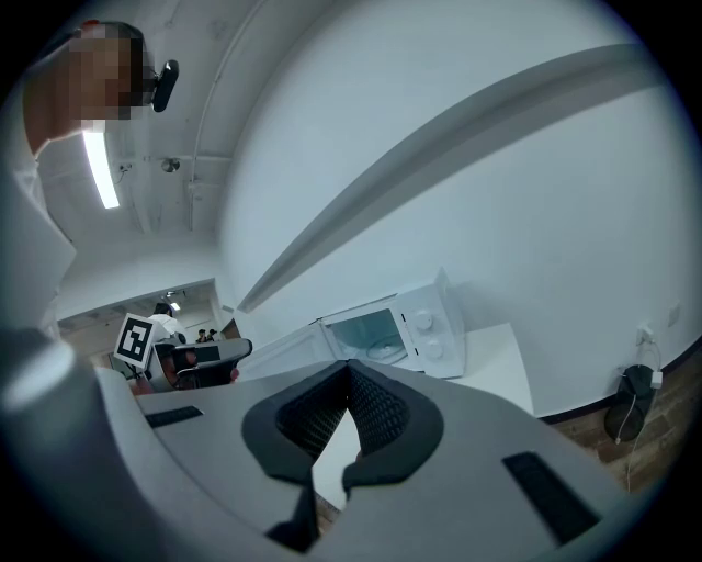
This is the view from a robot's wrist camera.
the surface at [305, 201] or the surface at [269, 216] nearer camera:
the surface at [305, 201]
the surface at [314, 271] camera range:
1.16 metres
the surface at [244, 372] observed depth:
0.37 metres
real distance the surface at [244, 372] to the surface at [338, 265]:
0.75 metres
